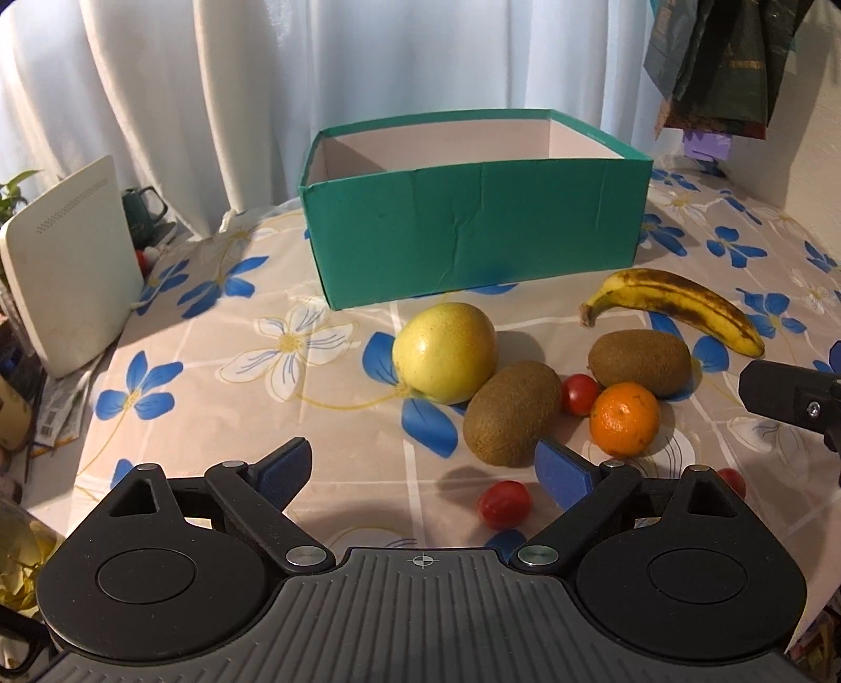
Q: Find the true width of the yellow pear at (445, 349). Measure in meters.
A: 0.060 meters
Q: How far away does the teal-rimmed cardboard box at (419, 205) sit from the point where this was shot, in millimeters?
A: 261 millimeters
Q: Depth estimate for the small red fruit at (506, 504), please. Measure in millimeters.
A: 176 millimeters
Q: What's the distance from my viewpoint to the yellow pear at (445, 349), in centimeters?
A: 21.0 centimeters
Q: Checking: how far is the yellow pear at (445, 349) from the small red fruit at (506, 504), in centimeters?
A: 8.7 centimeters
